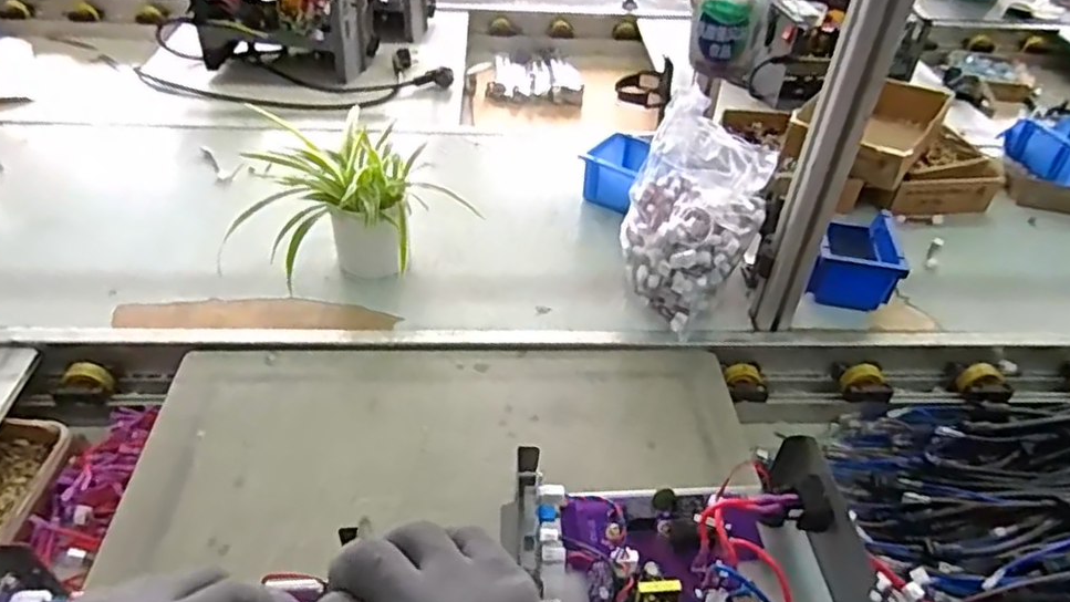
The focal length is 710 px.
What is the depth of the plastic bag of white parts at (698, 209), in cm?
82.9
